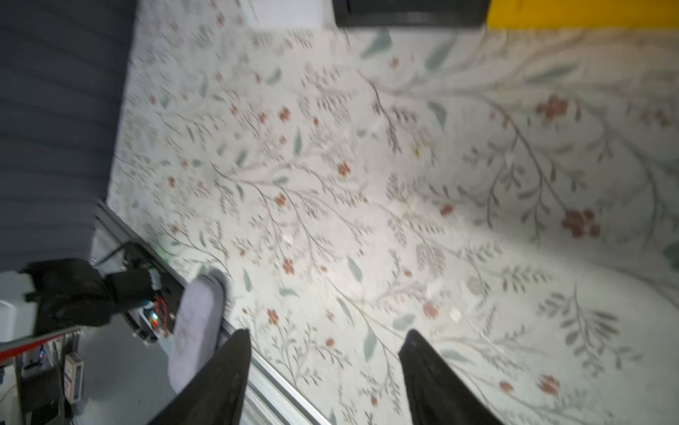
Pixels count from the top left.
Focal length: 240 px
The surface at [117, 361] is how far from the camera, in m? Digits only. 0.499
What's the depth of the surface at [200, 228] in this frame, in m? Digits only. 0.365
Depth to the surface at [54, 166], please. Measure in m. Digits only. 0.493
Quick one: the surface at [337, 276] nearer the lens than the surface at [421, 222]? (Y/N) N.
